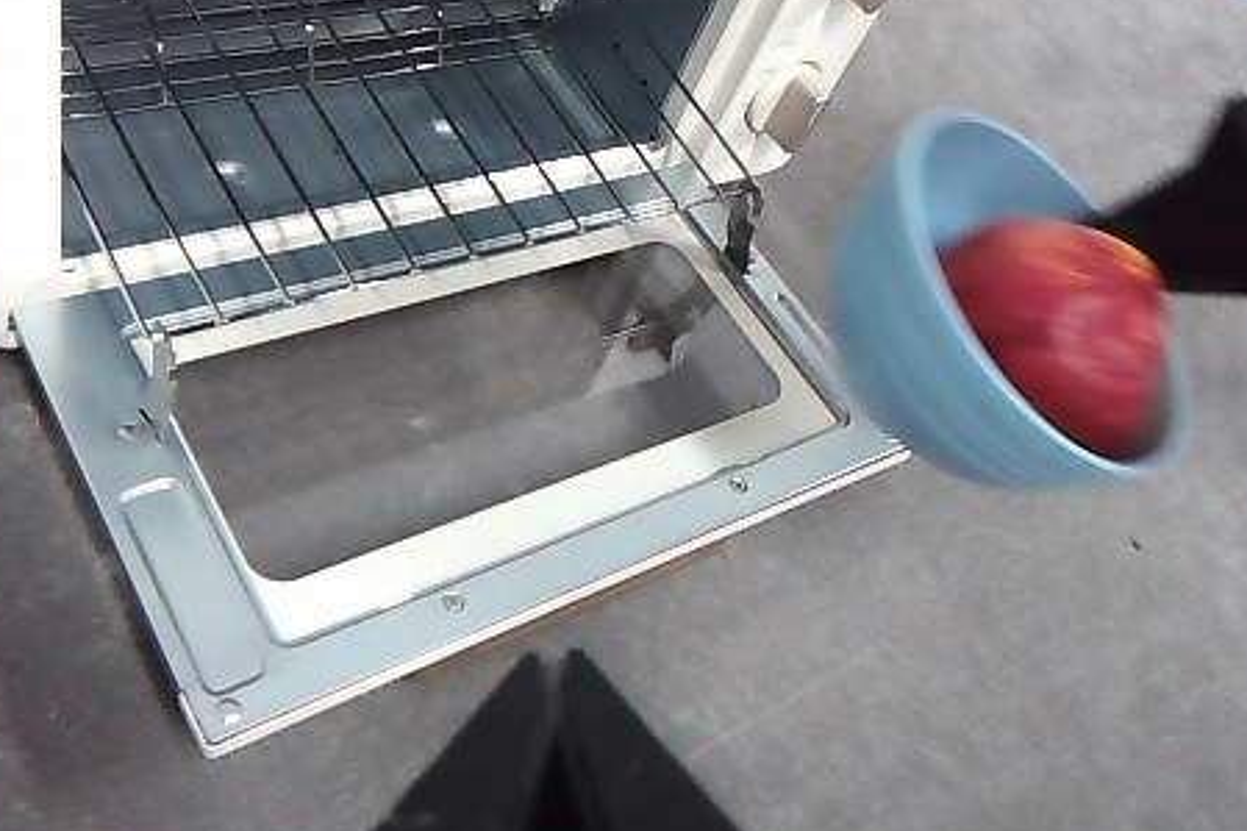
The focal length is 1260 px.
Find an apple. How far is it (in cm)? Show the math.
Position in the image: (1065, 298)
Edges: (1013, 221), (1156, 436)
Apparent size = √((1156 − 1013)² + (436 − 221)²) = 258 px
Physical size ≈ 8.1 cm
Depth = focal length × physical size ÷ apparent size = 1260 × 8.1 ÷ 258 = 39.6 cm
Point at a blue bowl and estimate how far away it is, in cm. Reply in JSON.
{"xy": [920, 373], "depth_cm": 38.3}
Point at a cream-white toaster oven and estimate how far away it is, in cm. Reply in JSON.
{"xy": [348, 76], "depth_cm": 56.5}
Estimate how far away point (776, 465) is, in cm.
47.7
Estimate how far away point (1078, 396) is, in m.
0.39
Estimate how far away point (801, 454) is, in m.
0.48
